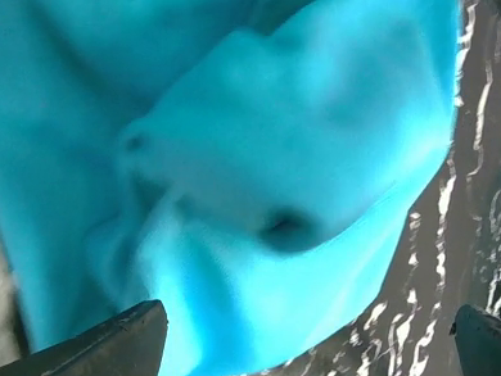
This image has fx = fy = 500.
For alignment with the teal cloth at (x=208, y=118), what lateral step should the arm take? Around 3.1 centimetres to the left.
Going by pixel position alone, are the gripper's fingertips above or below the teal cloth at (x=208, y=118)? In the shot, the gripper's fingertips are below the teal cloth at (x=208, y=118).
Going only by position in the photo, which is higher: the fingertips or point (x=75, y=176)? In the photo, point (x=75, y=176) appears higher than the fingertips.
